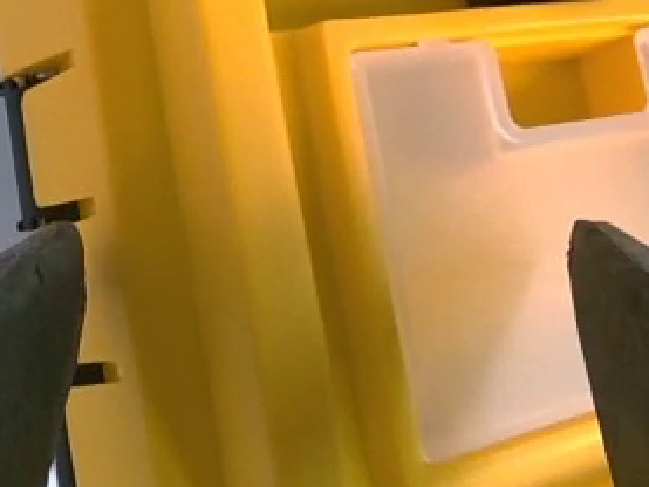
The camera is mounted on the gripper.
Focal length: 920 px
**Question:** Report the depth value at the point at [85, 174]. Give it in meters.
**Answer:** approximately 0.142 m

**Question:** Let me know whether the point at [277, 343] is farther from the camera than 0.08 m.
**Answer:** yes

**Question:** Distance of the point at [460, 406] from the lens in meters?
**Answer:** approximately 0.154 m

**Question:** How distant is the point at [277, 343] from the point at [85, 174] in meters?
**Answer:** approximately 0.041 m

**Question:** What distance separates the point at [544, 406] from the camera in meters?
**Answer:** approximately 0.161 m

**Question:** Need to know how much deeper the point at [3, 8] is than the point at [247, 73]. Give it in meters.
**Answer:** approximately 0.025 m

